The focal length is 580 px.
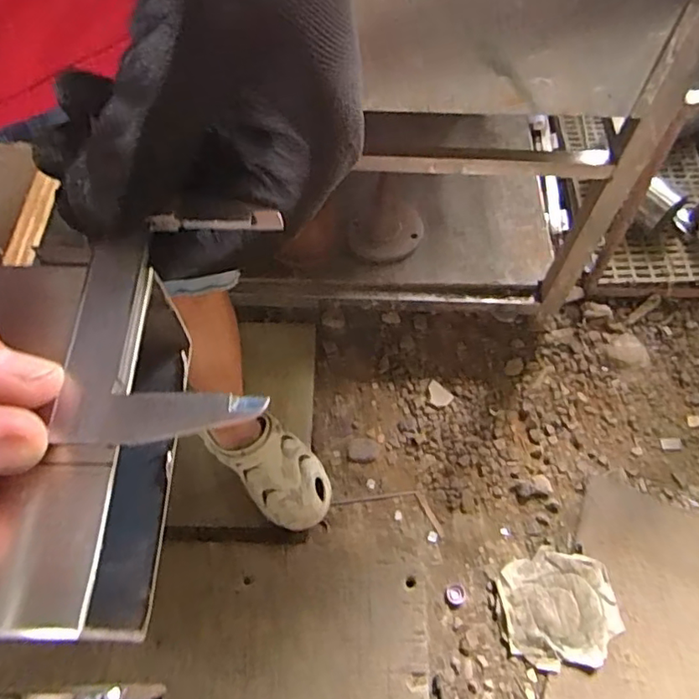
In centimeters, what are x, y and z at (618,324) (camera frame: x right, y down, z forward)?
(53.8, -4.9, 115.1)

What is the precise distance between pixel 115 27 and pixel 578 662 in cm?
98.1

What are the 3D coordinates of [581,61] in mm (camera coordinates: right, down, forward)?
(257, -319, 640)

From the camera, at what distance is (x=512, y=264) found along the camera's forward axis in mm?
1094

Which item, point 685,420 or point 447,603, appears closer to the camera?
point 447,603

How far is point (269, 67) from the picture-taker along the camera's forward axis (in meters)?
0.16

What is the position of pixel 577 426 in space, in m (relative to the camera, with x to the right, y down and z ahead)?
(0.426, 0.143, 1.075)

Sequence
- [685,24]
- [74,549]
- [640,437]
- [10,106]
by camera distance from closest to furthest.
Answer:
[74,549] < [10,106] < [685,24] < [640,437]

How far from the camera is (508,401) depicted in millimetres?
1096

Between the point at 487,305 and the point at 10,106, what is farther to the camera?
the point at 487,305

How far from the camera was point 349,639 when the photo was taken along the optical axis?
85.8 cm

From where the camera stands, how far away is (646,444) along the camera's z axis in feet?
3.46

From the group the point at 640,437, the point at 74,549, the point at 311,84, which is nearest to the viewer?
the point at 74,549

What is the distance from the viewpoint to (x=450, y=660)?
0.88 meters

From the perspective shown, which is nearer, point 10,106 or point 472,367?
point 10,106

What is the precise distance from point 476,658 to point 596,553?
0.864ft

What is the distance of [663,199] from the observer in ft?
3.62

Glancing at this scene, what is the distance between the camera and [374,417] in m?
1.08

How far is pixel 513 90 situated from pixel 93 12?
1.583ft

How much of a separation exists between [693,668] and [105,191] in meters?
1.06

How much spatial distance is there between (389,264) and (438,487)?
416mm

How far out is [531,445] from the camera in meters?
1.06

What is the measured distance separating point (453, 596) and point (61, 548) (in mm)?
901
